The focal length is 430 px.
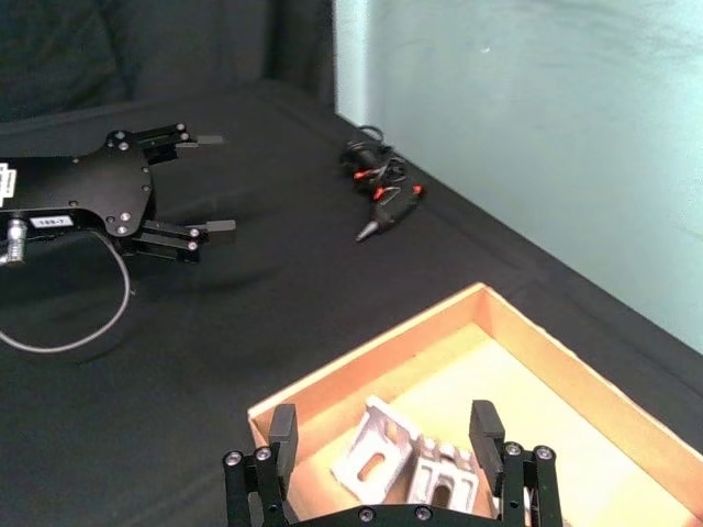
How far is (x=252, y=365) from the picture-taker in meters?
0.318

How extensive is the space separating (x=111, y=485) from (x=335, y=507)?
0.132m

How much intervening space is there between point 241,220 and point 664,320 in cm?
62.3

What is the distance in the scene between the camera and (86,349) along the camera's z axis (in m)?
0.319

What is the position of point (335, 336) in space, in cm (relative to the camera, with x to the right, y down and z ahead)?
(-1.2, 5.7, 34.4)

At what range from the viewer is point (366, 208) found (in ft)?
1.560

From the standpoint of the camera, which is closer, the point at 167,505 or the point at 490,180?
the point at 167,505

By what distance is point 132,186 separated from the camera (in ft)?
0.916

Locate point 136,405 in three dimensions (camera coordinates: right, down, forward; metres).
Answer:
(-0.144, 0.095, 0.289)

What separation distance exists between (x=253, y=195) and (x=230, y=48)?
40.6cm

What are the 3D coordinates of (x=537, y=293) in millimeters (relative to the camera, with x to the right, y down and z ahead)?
(170, 27, 391)

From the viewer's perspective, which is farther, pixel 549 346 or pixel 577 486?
pixel 549 346

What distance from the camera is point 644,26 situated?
529 mm

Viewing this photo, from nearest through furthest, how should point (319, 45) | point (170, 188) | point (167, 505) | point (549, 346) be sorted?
point (167, 505) < point (549, 346) < point (170, 188) < point (319, 45)

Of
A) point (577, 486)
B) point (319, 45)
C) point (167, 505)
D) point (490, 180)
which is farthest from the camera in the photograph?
point (319, 45)

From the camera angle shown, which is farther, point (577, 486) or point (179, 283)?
point (179, 283)

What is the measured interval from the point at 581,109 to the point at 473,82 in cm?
20.8

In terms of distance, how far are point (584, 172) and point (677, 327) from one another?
26.3cm

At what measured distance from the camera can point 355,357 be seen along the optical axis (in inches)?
11.10

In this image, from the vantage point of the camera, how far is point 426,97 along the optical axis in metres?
0.879

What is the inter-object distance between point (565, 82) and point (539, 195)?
18.3 cm

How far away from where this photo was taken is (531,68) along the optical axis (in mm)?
669

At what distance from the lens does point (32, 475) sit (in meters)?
0.253
